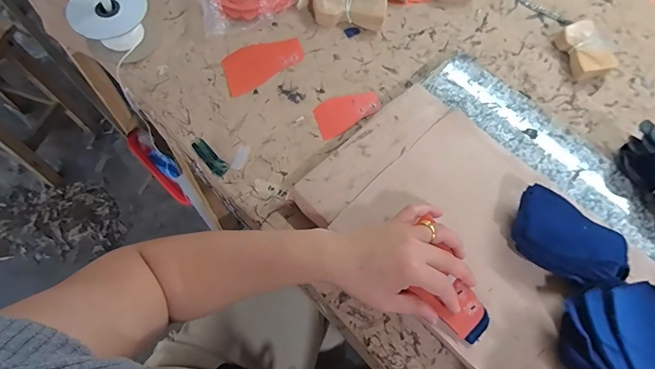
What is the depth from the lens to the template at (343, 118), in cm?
51.4
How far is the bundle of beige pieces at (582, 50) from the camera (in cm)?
55.3
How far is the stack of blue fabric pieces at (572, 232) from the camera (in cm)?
41.0
